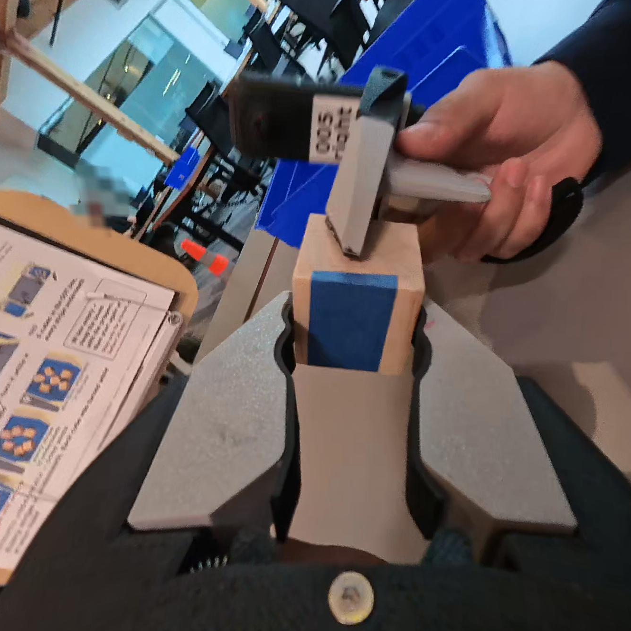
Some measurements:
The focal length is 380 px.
The estimated depth of the spot at pixel x=326, y=160 from the camera is 25cm.
Of the pair the spot at pixel x=400, y=183 and the spot at pixel x=290, y=445, the one farther out is the spot at pixel x=400, y=183.
In this image, the depth of the spot at pixel x=383, y=430 is roughly 29cm.
From the spot at pixel x=290, y=445 to the spot at pixel x=18, y=501 it is 40cm.
